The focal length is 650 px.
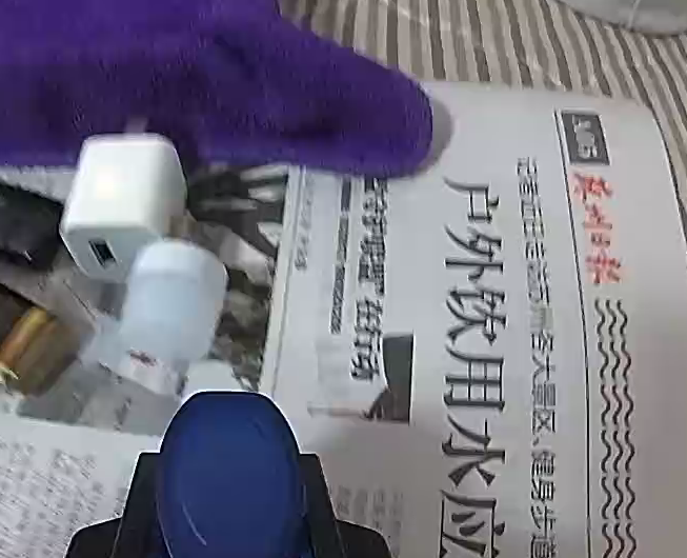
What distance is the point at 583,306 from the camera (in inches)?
6.28

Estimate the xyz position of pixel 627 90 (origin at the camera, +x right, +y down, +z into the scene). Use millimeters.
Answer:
(107, -69, 217)

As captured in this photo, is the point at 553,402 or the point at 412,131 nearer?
the point at 553,402

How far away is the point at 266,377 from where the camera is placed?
151mm

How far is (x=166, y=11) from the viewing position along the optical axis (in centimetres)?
22.4

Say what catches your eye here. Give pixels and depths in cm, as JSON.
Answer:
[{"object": "small white bottle", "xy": [174, 299], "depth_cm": 14.1}, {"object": "white charger plug", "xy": [121, 204], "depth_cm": 14.7}, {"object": "newspaper", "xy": [479, 331], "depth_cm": 15.7}, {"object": "battery", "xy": [26, 346], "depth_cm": 14.4}]

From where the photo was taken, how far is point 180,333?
14.3cm

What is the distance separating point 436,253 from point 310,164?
4.4 cm

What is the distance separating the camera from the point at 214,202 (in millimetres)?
179

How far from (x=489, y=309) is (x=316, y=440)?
0.05 metres

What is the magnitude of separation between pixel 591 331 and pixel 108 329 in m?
0.12

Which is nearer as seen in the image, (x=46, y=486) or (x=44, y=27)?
(x=46, y=486)

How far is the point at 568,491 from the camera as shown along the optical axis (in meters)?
0.14

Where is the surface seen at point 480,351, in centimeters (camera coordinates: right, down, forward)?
(3.4, 1.7, 15.5)

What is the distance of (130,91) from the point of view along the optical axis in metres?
0.17

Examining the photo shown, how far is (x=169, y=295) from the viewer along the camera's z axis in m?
0.14

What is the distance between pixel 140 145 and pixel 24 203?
0.04 m

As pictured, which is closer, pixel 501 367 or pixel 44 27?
pixel 501 367
